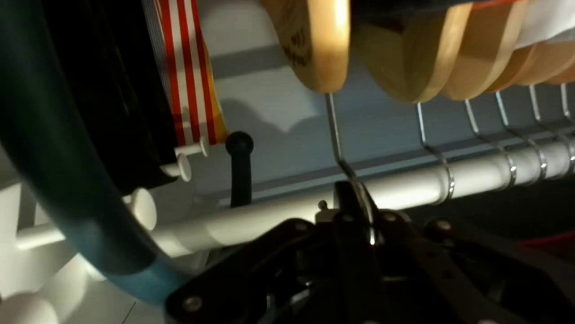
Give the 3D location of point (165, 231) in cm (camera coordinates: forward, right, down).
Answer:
(22.2, -8.3, 4.5)

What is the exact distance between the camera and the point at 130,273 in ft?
0.35

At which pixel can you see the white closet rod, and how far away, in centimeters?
[265, 220], 22.4 centimeters

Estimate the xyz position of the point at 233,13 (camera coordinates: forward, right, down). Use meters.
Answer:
(0.431, -0.073, -0.198)

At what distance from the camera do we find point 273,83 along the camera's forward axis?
0.47 metres

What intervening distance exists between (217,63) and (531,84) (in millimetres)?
361

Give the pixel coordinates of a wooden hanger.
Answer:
(329, 50)

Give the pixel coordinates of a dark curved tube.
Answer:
(76,180)

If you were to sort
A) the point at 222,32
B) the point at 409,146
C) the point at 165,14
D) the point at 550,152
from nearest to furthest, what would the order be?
1. the point at 550,152
2. the point at 165,14
3. the point at 222,32
4. the point at 409,146

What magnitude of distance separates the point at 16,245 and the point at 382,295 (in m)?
0.15

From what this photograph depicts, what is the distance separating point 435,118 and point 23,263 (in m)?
0.49

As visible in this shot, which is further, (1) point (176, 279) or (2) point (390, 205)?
(2) point (390, 205)

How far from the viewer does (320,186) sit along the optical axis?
49.5 cm

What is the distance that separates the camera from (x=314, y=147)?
503 millimetres

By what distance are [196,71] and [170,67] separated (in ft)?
0.08

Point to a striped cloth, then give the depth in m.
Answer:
(191, 76), 0.306 m

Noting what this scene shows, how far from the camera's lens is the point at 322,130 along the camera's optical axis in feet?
1.63

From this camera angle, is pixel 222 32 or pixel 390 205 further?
pixel 222 32

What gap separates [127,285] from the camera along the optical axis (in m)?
0.11

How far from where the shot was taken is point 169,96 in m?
0.31

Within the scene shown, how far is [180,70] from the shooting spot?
301mm
